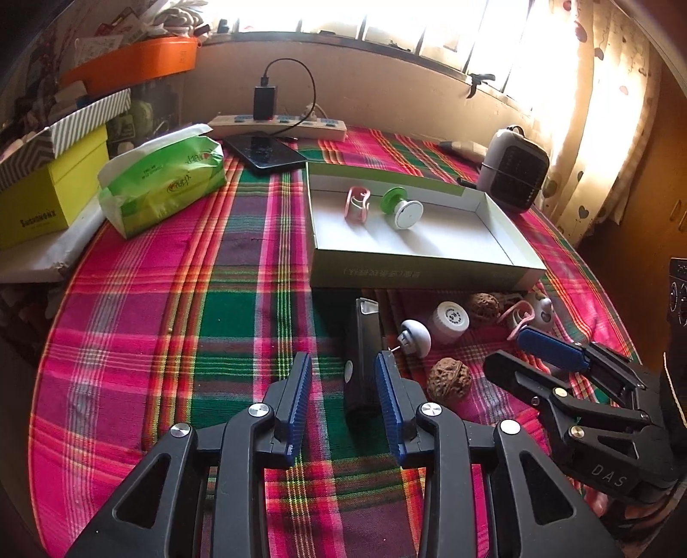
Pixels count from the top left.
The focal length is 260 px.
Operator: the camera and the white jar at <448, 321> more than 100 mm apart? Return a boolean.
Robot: True
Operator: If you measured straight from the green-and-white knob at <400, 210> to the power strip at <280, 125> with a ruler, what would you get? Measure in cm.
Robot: About 30.2 cm
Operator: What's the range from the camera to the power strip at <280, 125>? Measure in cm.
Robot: About 38.1 cm
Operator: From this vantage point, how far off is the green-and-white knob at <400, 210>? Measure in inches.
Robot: About 9.3 in
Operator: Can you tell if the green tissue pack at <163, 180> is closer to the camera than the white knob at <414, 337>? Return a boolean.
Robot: False
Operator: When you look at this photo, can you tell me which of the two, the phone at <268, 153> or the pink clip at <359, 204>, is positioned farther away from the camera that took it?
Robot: The phone
